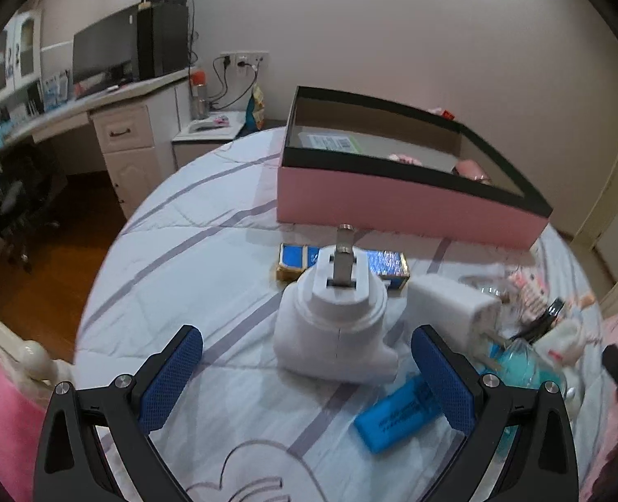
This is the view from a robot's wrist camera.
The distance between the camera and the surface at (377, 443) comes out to 3 inches.
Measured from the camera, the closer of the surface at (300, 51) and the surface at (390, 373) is the surface at (390, 373).
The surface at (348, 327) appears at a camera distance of 3 inches.
